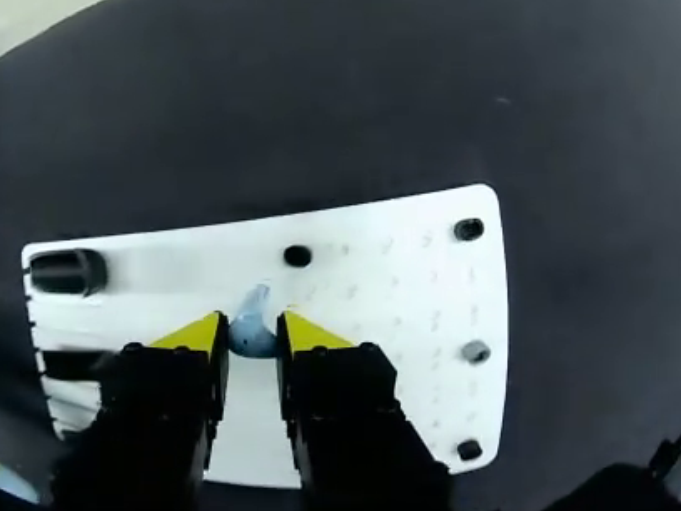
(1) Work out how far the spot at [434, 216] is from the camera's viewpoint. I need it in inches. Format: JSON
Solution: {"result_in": 6.4}
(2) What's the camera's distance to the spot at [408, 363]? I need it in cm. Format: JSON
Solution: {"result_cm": 16.7}
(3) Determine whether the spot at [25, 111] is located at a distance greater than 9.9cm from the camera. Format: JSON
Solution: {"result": true}
